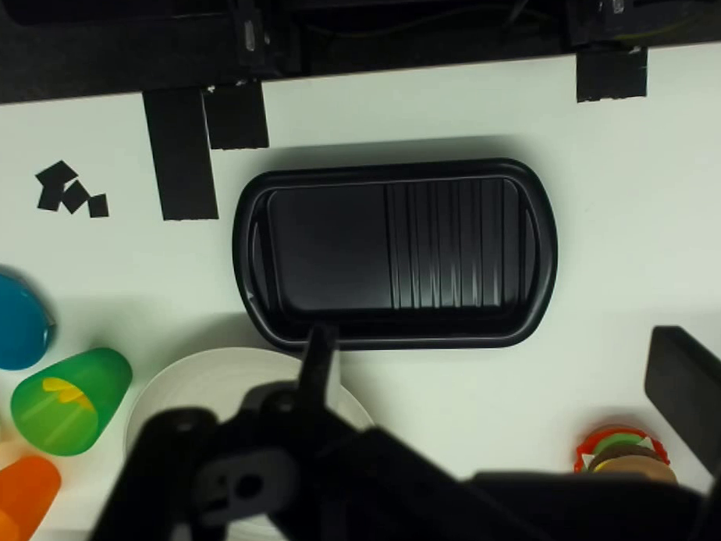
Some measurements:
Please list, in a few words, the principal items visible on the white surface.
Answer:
Black tray, white plate, colored cups, toy burger, black tape
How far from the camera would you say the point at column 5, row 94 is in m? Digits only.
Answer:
1.305
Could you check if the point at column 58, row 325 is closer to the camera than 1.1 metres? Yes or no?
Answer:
yes
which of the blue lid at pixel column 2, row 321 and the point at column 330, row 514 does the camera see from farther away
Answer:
blue lid at pixel column 2, row 321
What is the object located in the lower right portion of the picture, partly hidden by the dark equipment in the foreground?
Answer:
It appears to be a toy hamburger with colorful layers.
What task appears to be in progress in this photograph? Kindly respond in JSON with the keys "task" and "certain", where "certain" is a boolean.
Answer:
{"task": "tabletop manipulation of toy food and dishes with a gripper", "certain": false}
